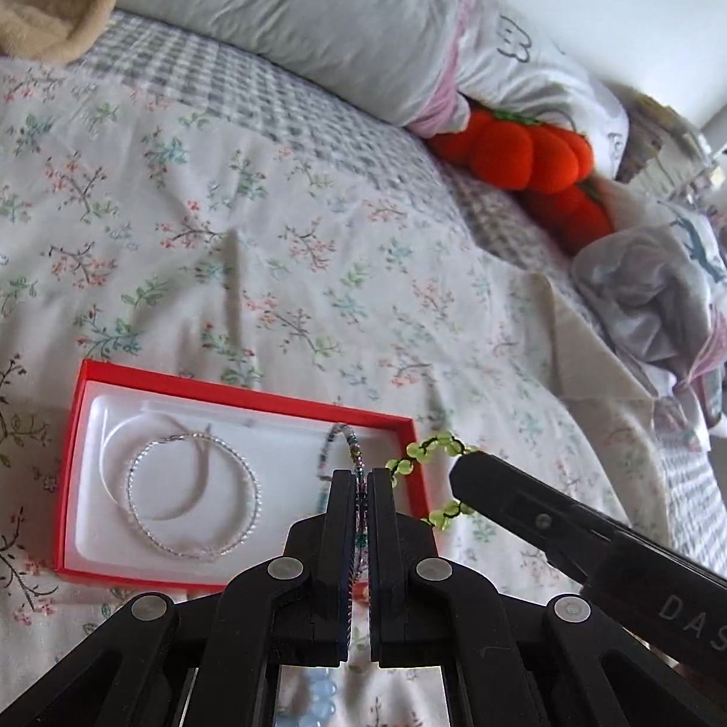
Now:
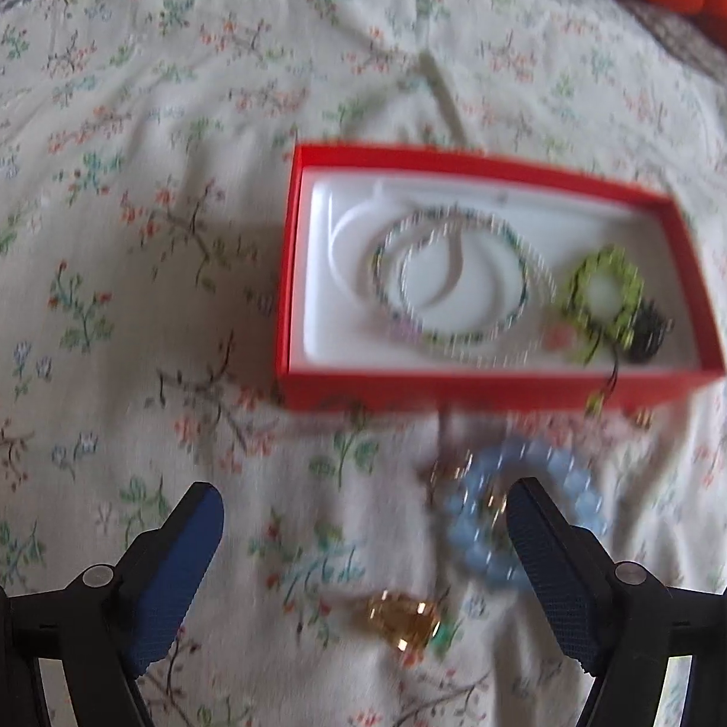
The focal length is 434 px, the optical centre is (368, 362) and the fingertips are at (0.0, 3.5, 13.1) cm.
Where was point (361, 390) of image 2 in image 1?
[118, 584]
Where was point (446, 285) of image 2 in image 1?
[192, 498]
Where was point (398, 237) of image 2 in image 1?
[148, 458]
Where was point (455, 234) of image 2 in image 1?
[204, 453]
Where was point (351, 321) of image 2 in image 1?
[113, 524]
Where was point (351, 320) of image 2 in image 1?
[113, 524]
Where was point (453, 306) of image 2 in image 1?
[196, 518]
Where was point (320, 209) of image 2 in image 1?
[97, 418]
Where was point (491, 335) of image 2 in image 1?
[224, 547]
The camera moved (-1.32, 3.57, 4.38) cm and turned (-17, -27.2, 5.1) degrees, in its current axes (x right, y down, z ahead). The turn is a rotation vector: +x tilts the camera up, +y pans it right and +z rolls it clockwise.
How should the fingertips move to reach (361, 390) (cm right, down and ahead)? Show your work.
In image 1: (118, 584)
Lens distortion: too large to triangulate
Depth ≈ 13.9 cm
Right of the camera = (x − centre x) × depth / focal length = (361 − 368) × 13.9 / 434 = -0.2 cm
Down from the camera = (y − centre y) × depth / focal length = (390 − 362) × 13.9 / 434 = 0.9 cm
From the fingertips = (right, down, depth) − fingertips = (-0.2, 0.9, 13.9) − (0.0, 3.5, 13.1) = (-0.2, -2.6, 0.8) cm
Is that point where the fingertips would close? no
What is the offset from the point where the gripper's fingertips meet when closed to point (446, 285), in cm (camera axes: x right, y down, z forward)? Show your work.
In image 1: (192, 498)
Lens distortion: too large to triangulate
Depth ≈ 16.1 cm
Right of the camera = (x − centre x) × depth / focal length = (446 − 368) × 16.1 / 434 = 2.9 cm
Down from the camera = (y − centre y) × depth / focal length = (285 − 362) × 16.1 / 434 = -2.9 cm
From the fingertips = (right, down, depth) − fingertips = (2.9, -2.9, 16.1) − (0.0, 3.5, 13.1) = (2.9, -6.4, 3.0) cm
Is that point where the fingertips would close? no
